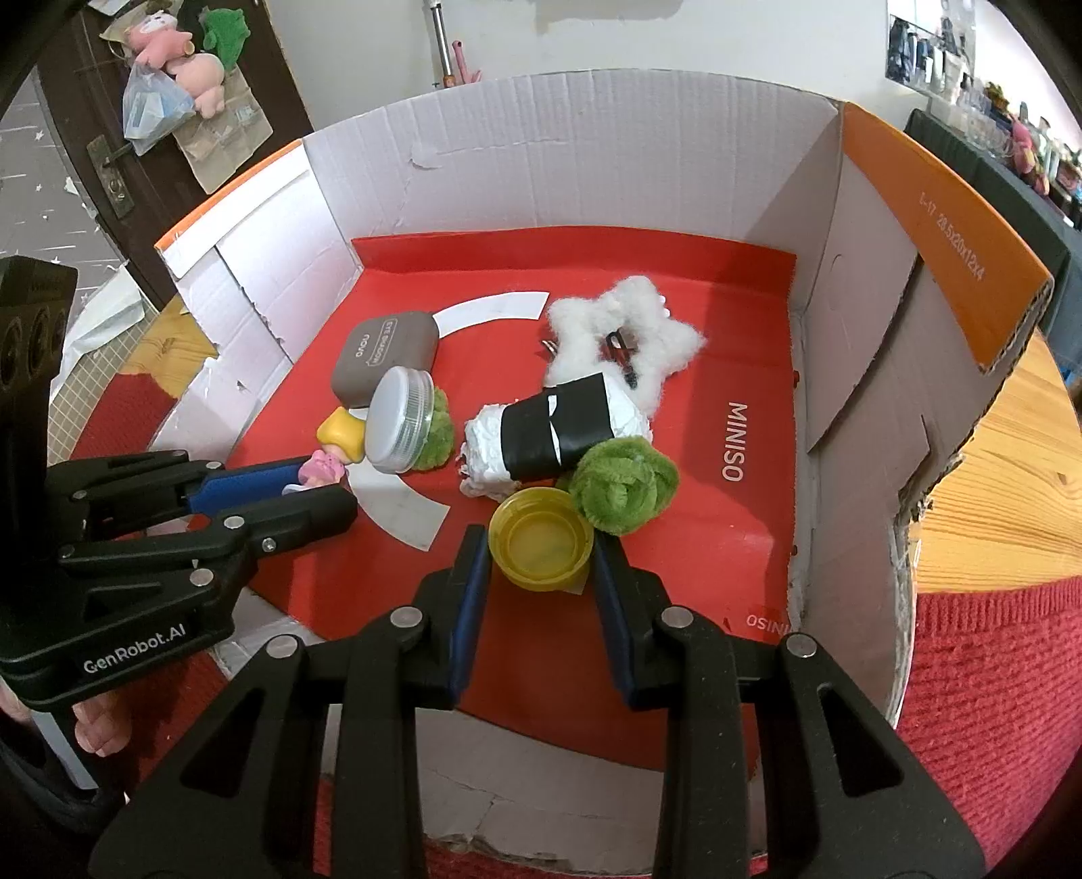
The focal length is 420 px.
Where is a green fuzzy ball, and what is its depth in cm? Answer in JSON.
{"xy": [623, 483], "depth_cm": 10.9}
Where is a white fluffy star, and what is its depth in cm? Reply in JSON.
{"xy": [623, 330], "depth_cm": 16.4}
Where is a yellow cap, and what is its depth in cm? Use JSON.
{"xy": [541, 537], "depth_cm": 12.2}
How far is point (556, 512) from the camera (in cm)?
12.3
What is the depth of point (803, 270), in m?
0.153
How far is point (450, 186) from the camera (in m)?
0.188
